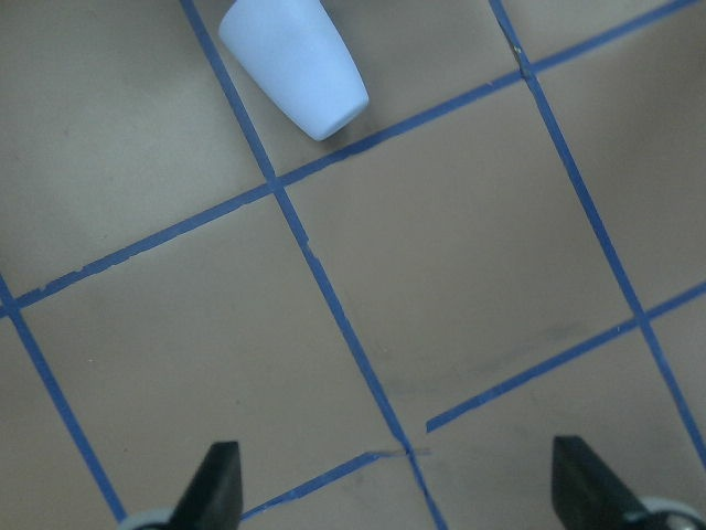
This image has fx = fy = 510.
* **L/R of the cup at column 285, row 41 w.r.t. gripper:** left
* **wrist-cam vertical offset from the tool axis to the cup at column 285, row 41:** 20.3 cm up
* **TCP advance needed to reach the cup at column 285, row 41:** 24.7 cm
